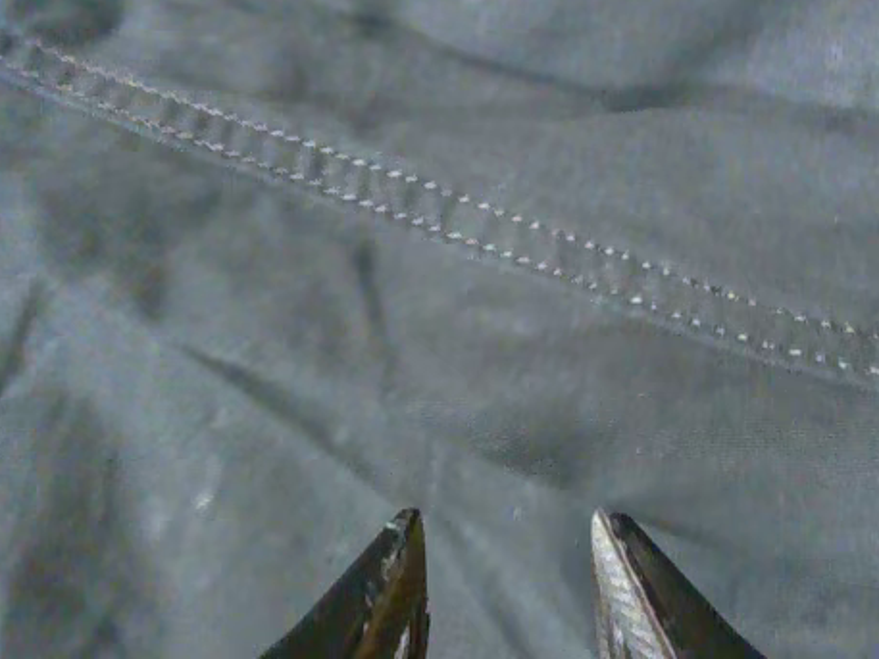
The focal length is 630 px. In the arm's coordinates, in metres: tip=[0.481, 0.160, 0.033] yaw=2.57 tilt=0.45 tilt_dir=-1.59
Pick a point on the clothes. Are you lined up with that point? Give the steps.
Clothes: pixel (202, 390)
Where the gripper would land: (568, 466)
Offset right in the image ≈ -0.096 m
Offset up in the image ≈ 0.010 m
Image right, in the arm's axes = (cos(yaw), sin(yaw)) = (cos(2.57), sin(2.57)) = (-0.841, 0.541)
Image up, in the arm's axes = (-sin(yaw), cos(yaw)) = (-0.541, -0.841)
Move = offset right · image right + offset up · image up = -0.096 · (-0.841, 0.541) + 0.010 · (-0.541, -0.841) = (0.075, -0.060) m
Goal = tip + move = (0.481, 0.160) + (0.075, -0.060) = (0.556, 0.100) m
Length of the move = √(0.075² + (-0.060)²) = 0.096 m
Lined up (within 0.02 m)? 0.096 ≥ 0.02, so no
